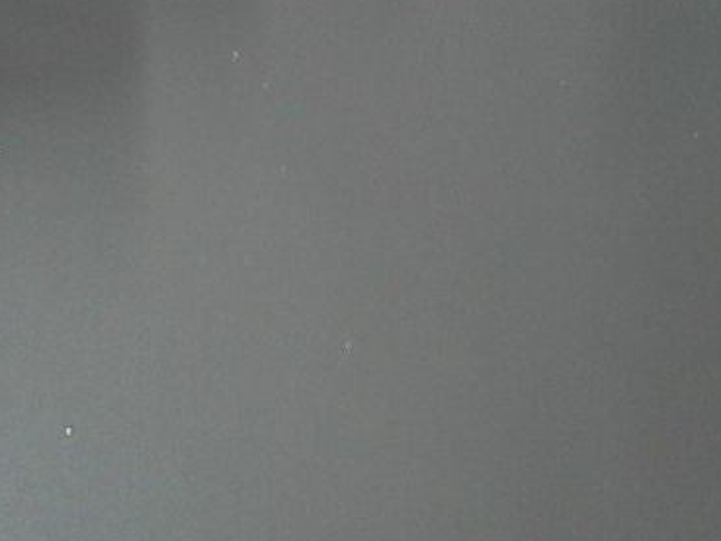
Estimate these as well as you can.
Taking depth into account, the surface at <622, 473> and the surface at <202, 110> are 22 cm apart.
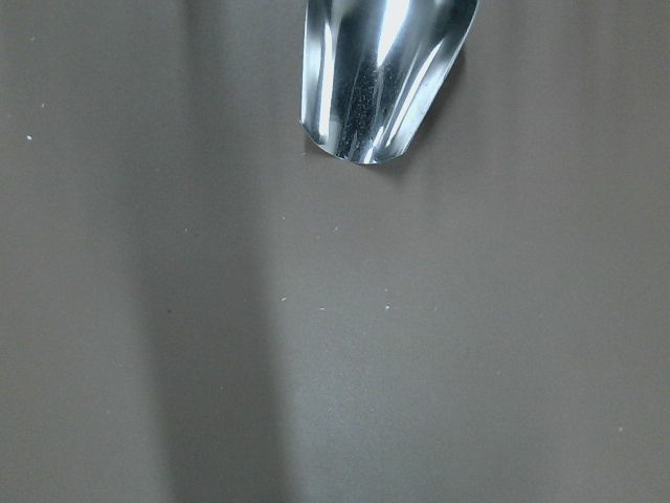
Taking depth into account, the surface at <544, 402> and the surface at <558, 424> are 2 cm apart.
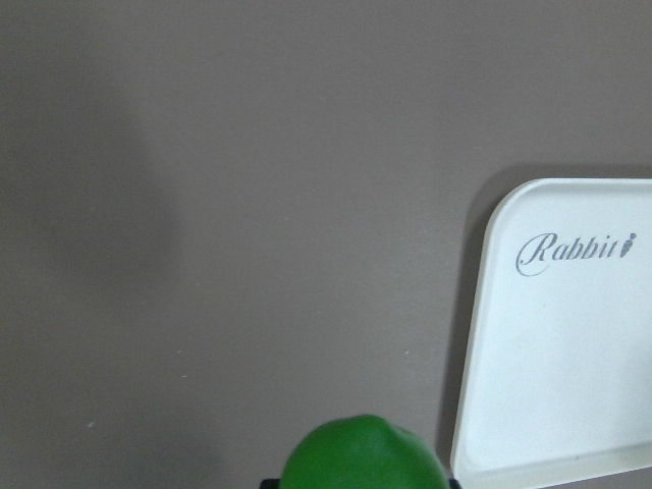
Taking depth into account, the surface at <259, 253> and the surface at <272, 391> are 9 cm apart.
